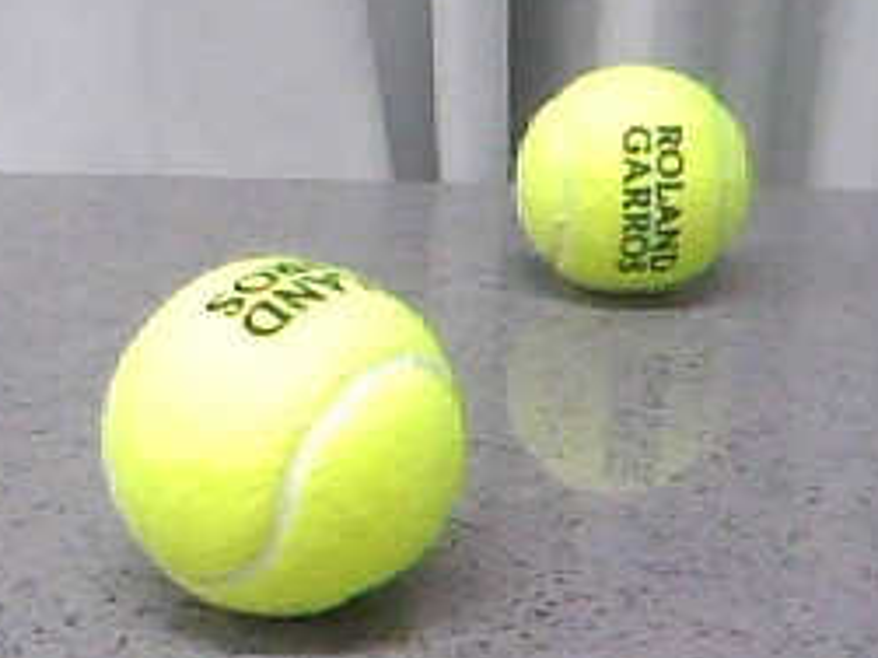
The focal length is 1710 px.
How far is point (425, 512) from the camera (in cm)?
32.0
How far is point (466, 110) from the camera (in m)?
0.65
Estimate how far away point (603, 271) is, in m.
0.51
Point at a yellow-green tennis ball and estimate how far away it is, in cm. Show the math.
Location: (285, 442)
Endpoints: (124, 513), (443, 353)
Size in pixels = sqrt((443 - 124)**2 + (513 - 353)**2) = 357 px
Real size ~ 6.6 cm
Depth = focal length * real size / size in pixels = 1710 * 6.6 / 357 = 31.6 cm
